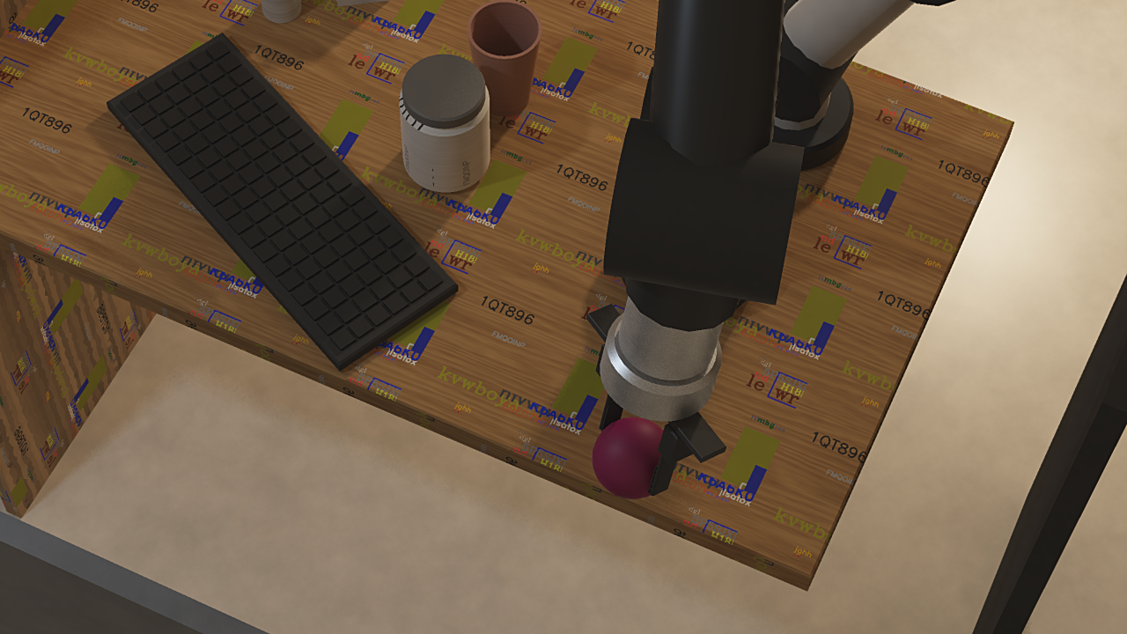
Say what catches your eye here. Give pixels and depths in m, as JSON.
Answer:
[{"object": "keyboard", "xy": [283, 201], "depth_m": 2.001}, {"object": "jar", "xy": [445, 123], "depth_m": 1.938}]

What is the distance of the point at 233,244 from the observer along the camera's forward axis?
1.981m

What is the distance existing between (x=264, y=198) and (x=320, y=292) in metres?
0.112

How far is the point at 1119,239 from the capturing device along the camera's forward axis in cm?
282.5

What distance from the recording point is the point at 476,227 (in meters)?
2.011

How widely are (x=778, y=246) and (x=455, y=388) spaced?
671 mm

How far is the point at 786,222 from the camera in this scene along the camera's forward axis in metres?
1.297

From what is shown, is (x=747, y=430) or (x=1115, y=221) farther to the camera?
(x=1115, y=221)

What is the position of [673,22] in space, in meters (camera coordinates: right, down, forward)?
(0.064, -0.172, 1.310)

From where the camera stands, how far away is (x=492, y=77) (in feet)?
6.609

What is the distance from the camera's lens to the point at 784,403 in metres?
1.925

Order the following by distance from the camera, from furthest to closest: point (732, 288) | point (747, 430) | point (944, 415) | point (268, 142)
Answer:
point (944, 415) > point (268, 142) > point (747, 430) > point (732, 288)

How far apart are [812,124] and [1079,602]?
0.821 m

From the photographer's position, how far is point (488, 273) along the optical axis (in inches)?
78.22

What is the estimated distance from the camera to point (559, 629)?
8.322 ft

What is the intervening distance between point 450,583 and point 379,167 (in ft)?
2.241

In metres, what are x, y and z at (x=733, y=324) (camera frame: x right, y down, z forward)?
(0.150, 0.007, 1.965)

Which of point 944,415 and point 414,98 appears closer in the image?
point 414,98
